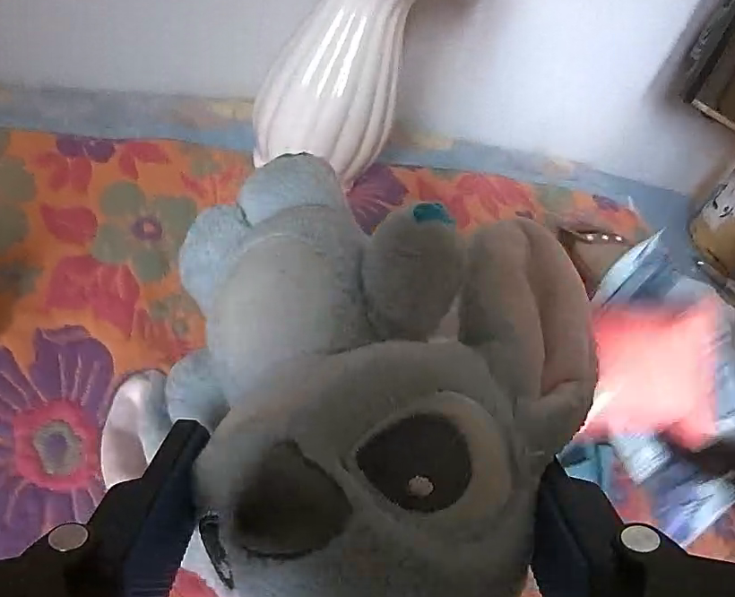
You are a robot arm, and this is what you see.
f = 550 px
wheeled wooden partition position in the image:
Not in view
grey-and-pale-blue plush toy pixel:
(357, 404)
